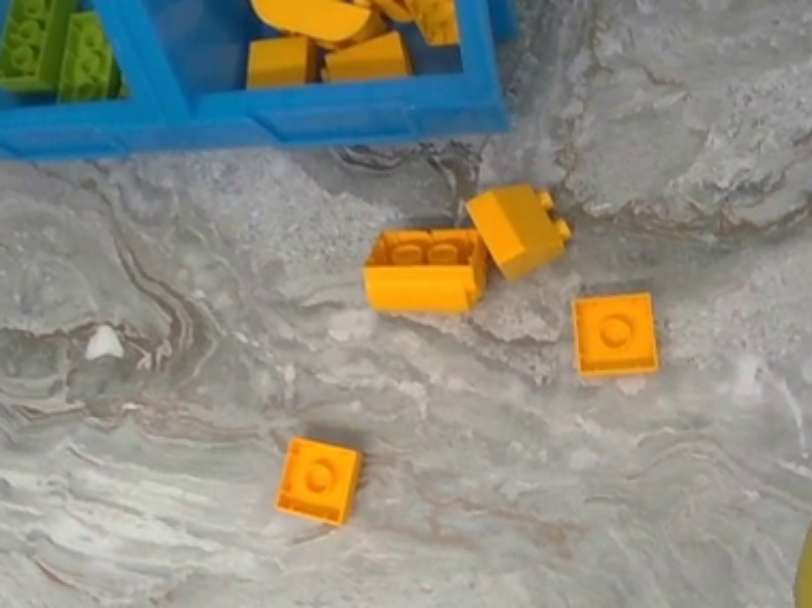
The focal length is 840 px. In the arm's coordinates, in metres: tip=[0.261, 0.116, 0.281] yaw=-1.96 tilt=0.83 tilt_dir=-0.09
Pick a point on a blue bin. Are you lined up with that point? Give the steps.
Blue bin: pixel (335, 125)
Spot straight below the gripper: (595, 548)
Gap right in the image ≈ -0.092 m
Gap up in the image ≈ 0.180 m
Image right, in the arm's axes = (cos(yaw), sin(yaw)) = (cos(-1.96), sin(-1.96)) = (-0.379, -0.925)
Image up, in the arm's axes = (-sin(yaw), cos(yaw)) = (0.925, -0.379)
Move = gap right * image right + gap up * image up = -0.092 * (-0.379, -0.925) + 0.180 * (0.925, -0.379) = (0.201, 0.017) m
New position = tip + move = (0.261, 0.116) + (0.201, 0.017) = (0.462, 0.133) m
Length of the move = sqrt(0.201^2 + 0.017^2) = 0.202 m
Lined up (within 0.02 m)? 0.202 >= 0.02, so no
